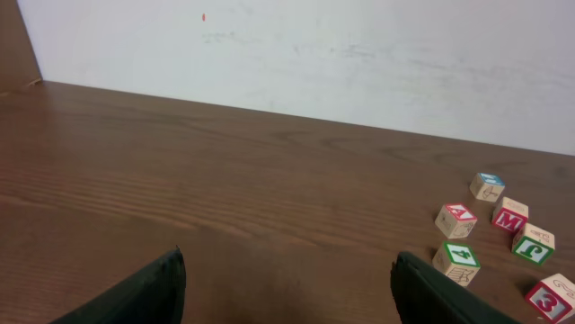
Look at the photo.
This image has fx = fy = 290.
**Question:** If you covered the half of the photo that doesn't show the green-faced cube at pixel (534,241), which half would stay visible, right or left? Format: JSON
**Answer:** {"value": "right"}

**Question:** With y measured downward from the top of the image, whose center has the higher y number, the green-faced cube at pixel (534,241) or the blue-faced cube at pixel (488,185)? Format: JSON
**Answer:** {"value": "the green-faced cube"}

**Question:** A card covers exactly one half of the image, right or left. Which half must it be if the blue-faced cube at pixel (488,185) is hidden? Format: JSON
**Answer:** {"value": "right"}

